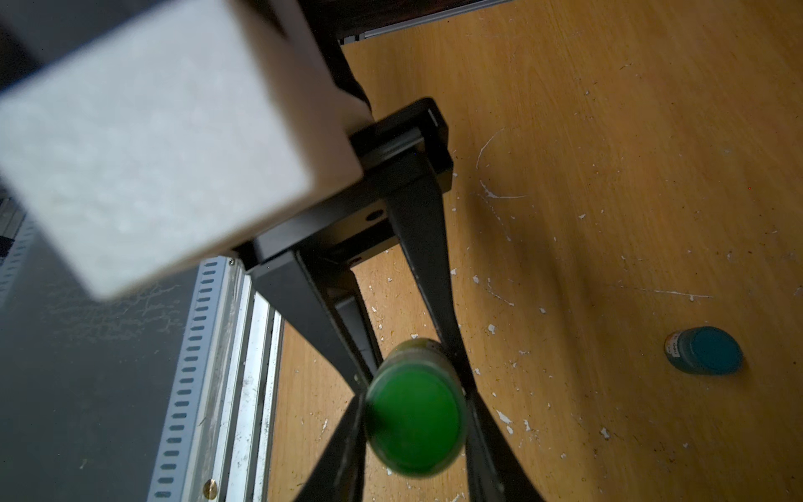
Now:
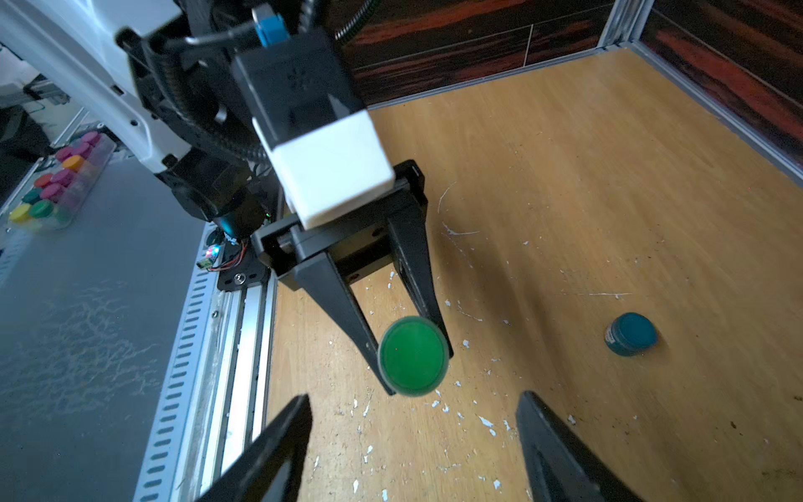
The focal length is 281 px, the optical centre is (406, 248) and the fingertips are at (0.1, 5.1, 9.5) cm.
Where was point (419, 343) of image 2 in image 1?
[421, 403]
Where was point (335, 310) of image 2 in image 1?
[311, 330]
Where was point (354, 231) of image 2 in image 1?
[339, 217]
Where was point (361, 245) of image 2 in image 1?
[357, 229]
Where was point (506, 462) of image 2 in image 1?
[521, 463]
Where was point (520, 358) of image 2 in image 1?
[553, 355]
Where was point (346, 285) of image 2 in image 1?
[327, 293]
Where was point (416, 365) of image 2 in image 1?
[418, 437]
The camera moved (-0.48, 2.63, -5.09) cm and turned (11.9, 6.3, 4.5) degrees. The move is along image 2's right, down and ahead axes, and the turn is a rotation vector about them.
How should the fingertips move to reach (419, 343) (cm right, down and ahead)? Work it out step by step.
Match in image 1: (421, 403)
Lens distortion: small
With the camera's turn undone = (421, 403) rotated by (-11.9, -6.3, -4.5) degrees = (406, 489)
Disparity in y = 489 − 343 = 146 px
Pixels from centre = 489 − 248 = 241 px
Depth = (focal length × move down − pixels from centre × move ahead) / disparity = (281 × 2.63 − 241 × (-5.09)) / 146 = (739.03 − (-1226.69)) / 146 = 1965.72 / 146 = 13.5 cm
Right of the camera ≈ 0.6 cm
Down from the camera ≈ 4.2 cm
Offset = (right, down, depth) − fingertips = (0.6, 4.2, 13.5) − (0.1, 5.1, 9.5) = (0.5, -0.9, 4.0) cm
Is that point where the fingertips would close? no
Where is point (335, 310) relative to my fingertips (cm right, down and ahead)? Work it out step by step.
Match in image 1: (311, 330)
Lens distortion: small
With the camera's turn undone = (311, 330) rotated by (-11.9, -6.3, -4.5) degrees = (274, 414)
Disparity in y = 414 − 310 = 104 px
Pixels from centre = 414 − 248 = 166 px
Depth = (focal length × move down − pixels from centre × move ahead) / disparity = (281 × 2.63 − 166 × (-5.09)) / 104 = (739.03 − (-844.94)) / 104 = 1583.97 / 104 = 15.2 cm
Right of the camera ≈ -3.8 cm
Down from the camera ≈ 3.1 cm
Offset = (right, down, depth) − fingertips = (-3.8, 3.1, 15.2) − (0.1, 5.1, 9.5) = (-3.9, -2.0, 5.7) cm
Is that point where the fingertips would close? no
